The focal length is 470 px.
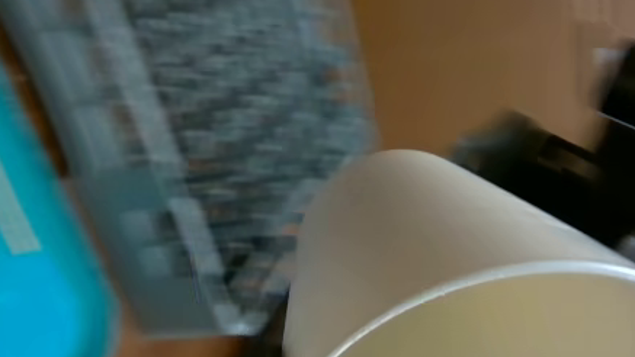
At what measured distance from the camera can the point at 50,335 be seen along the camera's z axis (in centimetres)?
33.0

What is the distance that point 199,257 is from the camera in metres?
0.356

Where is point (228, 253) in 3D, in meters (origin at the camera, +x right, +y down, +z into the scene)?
(-0.097, 0.081, 0.506)

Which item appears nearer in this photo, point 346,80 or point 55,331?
point 55,331

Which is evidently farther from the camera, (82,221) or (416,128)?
(416,128)

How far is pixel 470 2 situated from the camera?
0.814m

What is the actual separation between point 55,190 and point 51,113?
2.32 inches

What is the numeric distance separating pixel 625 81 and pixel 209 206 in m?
0.377

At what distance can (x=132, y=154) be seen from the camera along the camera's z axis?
1.100 ft

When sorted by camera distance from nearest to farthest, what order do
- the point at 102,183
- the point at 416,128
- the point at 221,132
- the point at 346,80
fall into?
the point at 102,183 → the point at 221,132 → the point at 346,80 → the point at 416,128

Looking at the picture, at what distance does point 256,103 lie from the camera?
1.983 feet

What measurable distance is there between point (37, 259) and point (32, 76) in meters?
0.133

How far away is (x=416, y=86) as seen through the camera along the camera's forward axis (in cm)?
89.7

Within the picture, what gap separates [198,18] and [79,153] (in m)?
0.222

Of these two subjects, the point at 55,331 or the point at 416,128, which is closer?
the point at 55,331

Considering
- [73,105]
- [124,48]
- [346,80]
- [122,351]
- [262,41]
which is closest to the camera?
[124,48]

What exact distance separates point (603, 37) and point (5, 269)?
0.860 metres

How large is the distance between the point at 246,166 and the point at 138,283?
0.222m

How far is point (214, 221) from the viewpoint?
0.503 meters

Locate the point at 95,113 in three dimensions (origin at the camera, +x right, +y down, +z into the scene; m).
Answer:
(-0.160, -0.047, 0.329)

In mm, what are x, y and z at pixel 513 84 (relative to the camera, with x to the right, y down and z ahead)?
(337, -161, 845)

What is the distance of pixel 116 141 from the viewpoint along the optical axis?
336 millimetres

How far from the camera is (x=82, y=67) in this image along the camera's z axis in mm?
318
